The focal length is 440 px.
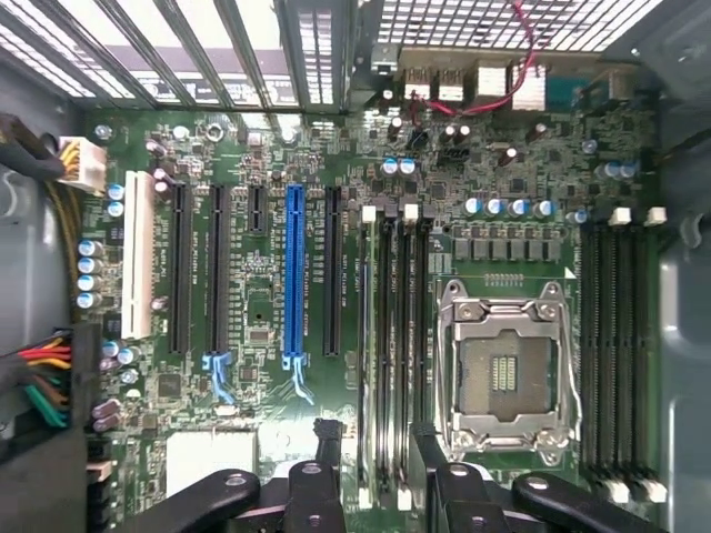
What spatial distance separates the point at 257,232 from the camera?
235 millimetres

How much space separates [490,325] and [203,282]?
158 millimetres

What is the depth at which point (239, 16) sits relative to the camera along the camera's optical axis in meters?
0.155

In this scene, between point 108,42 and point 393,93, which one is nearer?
point 108,42

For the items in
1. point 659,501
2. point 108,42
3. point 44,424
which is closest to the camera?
point 108,42

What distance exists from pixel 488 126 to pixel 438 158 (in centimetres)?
3.6

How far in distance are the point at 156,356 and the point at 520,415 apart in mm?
201

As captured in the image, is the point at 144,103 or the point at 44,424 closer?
the point at 44,424

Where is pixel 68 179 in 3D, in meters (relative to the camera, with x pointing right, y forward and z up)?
(-0.139, 0.210, 0.045)

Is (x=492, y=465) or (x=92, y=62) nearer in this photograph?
(x=92, y=62)

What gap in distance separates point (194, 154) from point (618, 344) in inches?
10.19

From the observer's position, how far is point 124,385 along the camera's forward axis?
9.24 inches

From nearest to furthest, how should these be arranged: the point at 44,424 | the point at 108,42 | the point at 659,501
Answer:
the point at 108,42 < the point at 44,424 < the point at 659,501

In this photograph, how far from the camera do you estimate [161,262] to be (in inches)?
9.34

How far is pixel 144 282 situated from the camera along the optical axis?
227 millimetres

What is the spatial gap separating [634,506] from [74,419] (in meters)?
0.305

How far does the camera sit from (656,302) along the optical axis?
0.248 meters

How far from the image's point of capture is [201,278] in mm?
238

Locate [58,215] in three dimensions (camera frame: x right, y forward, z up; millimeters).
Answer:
(-155, 226, 29)

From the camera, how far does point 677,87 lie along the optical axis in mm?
200

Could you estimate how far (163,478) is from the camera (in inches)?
9.24

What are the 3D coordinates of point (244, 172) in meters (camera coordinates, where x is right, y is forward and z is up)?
(-0.060, 0.241, 0.055)

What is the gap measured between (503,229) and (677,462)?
0.521 feet
